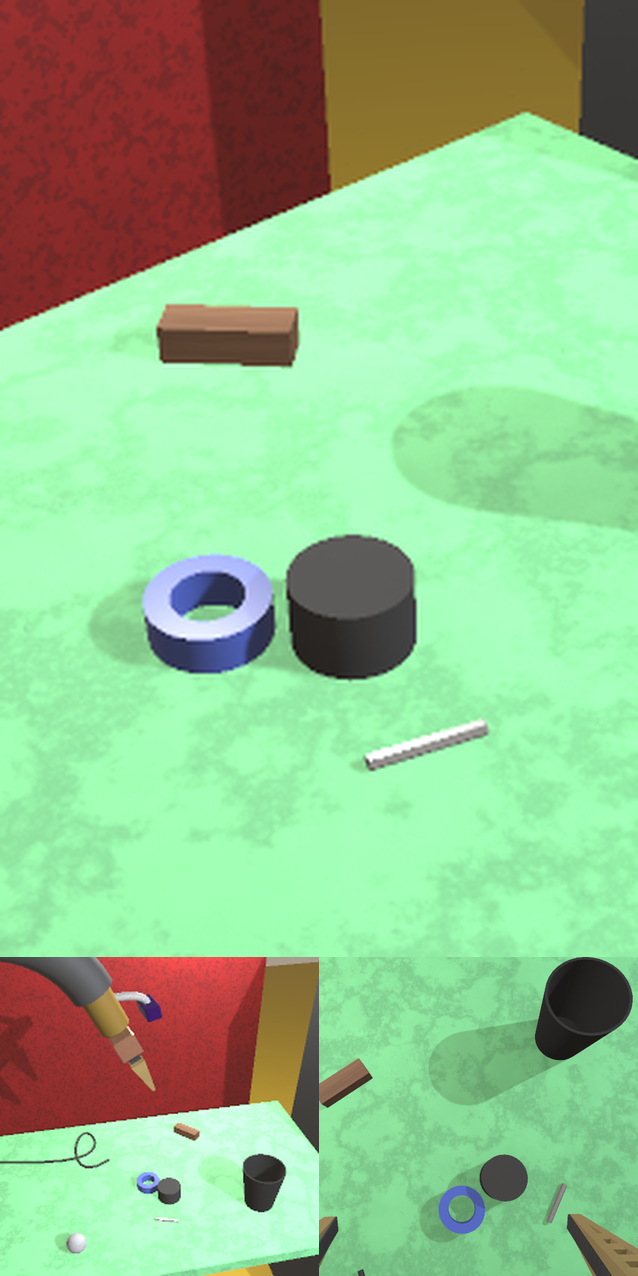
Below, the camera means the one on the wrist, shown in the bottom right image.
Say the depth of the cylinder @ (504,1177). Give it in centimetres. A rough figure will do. About 38 centimetres from the camera.
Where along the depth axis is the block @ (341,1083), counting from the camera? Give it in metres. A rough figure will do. Maybe 0.40 metres.
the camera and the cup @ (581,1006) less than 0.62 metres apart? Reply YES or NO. YES
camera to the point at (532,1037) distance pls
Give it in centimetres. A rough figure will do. That's 46 centimetres.
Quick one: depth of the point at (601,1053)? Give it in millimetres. 457 millimetres from the camera.
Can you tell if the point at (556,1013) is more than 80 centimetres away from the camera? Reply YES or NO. NO
